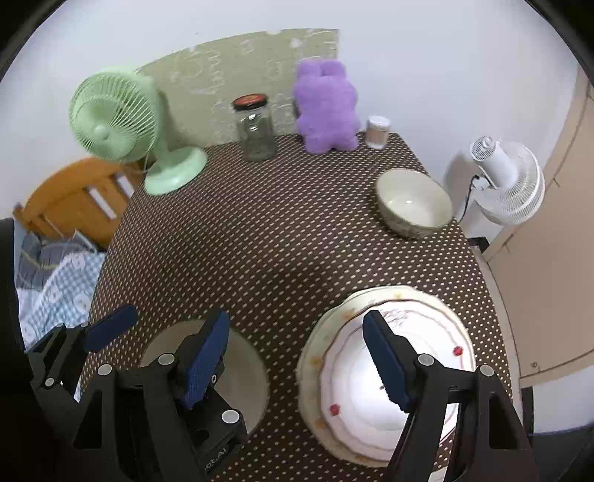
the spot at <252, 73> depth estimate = 38.5 centimeters
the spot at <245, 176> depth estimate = 43.7 centimeters
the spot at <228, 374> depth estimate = 17.7 centimeters
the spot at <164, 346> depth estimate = 18.1 centimeters
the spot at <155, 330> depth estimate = 27.3 centimeters
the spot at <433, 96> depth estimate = 42.0 centimeters
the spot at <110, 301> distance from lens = 29.8 centimeters
